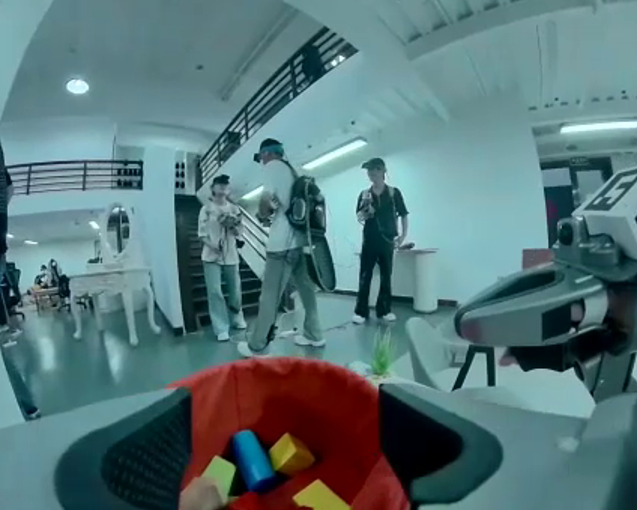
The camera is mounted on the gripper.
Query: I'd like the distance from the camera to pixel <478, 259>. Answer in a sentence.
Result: Judging by eye, pixel <478, 259> is 2.54m from the camera.
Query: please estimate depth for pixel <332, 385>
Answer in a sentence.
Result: From the lens, pixel <332, 385> is about 0.18m away.
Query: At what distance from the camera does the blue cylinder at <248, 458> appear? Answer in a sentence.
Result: The distance from the camera to the blue cylinder at <248, 458> comes out to 0.16m.
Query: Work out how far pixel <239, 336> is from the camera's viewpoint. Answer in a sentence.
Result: The picture puts pixel <239, 336> at a depth of 2.06m.
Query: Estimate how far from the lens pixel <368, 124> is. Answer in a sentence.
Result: Pixel <368, 124> sits 3.14m from the camera.
